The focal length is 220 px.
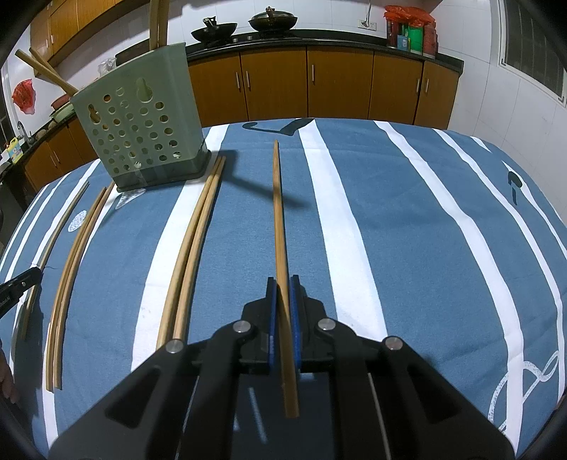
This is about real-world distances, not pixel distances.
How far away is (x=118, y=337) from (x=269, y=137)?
0.27m

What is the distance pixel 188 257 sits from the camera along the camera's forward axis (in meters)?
0.15

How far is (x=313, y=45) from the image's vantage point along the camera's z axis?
88.3 centimetres

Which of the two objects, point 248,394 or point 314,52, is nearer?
point 248,394

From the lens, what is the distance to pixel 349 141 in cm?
25.4

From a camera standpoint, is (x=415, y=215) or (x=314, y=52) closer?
(x=415, y=215)

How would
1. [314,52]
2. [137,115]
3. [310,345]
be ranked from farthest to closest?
1. [314,52]
2. [137,115]
3. [310,345]

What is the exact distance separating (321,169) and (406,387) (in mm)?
201

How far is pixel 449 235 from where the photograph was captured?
14.8cm

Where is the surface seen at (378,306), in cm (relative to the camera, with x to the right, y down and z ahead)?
(5.9, 4.6, 11.8)

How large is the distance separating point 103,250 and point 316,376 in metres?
0.21

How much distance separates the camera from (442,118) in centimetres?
116.7

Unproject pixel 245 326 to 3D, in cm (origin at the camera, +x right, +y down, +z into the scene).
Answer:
(-1.4, 3.5, 7.4)

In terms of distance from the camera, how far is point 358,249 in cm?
14.7

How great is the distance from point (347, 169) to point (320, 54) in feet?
3.92

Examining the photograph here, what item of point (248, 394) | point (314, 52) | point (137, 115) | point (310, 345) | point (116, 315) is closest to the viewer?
point (310, 345)

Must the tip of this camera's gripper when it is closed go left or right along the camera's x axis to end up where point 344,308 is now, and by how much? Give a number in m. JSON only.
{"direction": "right", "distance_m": 0.036}

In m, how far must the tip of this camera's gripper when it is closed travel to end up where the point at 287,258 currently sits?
0.02

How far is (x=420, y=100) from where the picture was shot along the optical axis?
108.6 centimetres

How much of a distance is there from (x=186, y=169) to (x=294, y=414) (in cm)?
23.0

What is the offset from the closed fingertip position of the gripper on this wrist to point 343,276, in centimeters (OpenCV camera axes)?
(3.8, -0.7, 0.4)

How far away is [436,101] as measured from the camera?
3.499 feet

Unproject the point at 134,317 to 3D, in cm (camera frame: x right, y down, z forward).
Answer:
(-10.3, 6.1, 11.8)

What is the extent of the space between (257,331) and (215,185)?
0.16 metres

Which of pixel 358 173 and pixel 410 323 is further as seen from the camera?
pixel 358 173

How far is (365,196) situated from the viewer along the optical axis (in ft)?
0.60

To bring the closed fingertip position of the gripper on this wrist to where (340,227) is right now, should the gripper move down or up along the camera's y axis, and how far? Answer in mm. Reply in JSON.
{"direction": "up", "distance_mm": 39}
